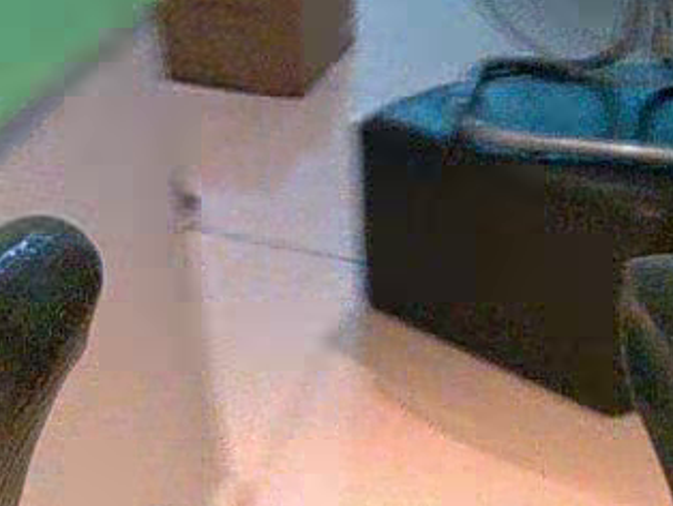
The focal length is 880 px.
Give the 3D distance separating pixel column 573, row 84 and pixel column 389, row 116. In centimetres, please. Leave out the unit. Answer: 22.8
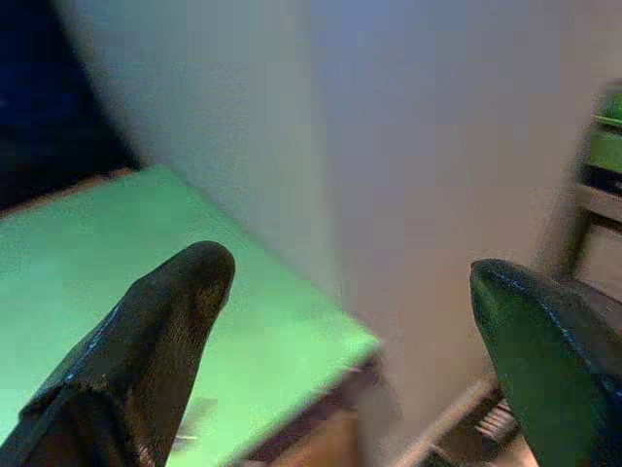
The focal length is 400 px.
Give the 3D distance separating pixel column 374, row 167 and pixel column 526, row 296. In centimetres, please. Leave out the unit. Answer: 26.4
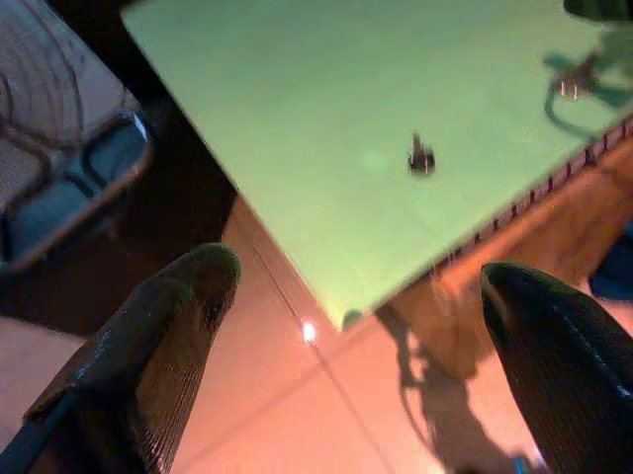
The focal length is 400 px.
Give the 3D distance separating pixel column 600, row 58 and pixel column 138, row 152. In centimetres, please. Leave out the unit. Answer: 77.8
